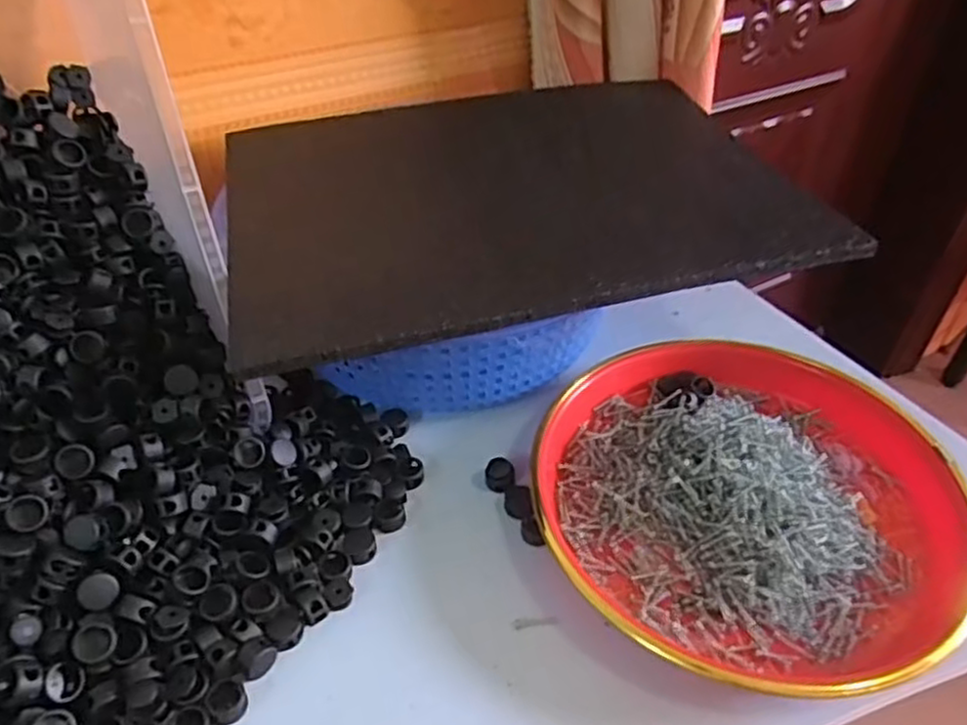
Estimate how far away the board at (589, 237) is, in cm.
44.0
